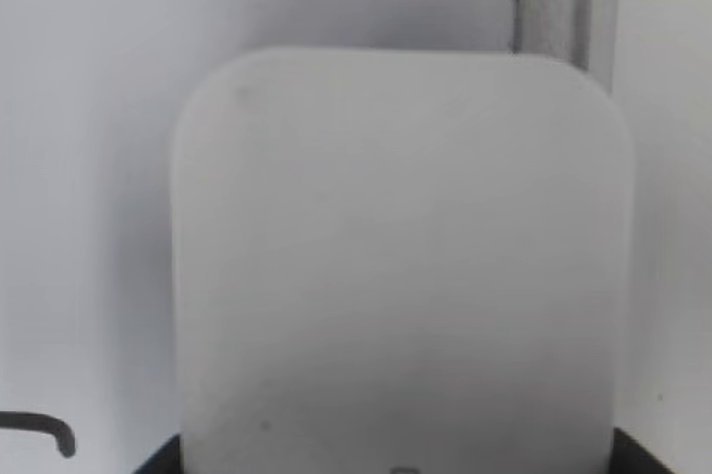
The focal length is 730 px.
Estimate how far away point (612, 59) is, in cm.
15.2
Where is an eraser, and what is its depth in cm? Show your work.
Position in the image: (401, 337)
Opposite edges: (178, 379), (614, 379)
Apparent size = 614 − 178 = 436 px
Actual size ≈ 5.8 cm
Distance = focal length × actual size / apparent size = 730 × 5.8 / 436 = 9.7 cm
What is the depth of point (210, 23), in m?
0.138
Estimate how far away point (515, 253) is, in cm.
9.3
